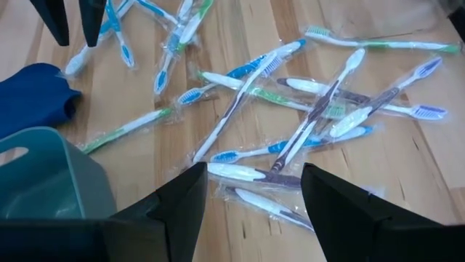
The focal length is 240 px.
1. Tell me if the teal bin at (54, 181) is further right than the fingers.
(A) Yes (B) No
(B)
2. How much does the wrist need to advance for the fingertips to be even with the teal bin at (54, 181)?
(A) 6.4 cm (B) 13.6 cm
(B)
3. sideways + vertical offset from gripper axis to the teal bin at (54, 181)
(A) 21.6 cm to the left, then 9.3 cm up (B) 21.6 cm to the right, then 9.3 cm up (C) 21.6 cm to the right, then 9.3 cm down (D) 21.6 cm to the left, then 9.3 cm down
(D)
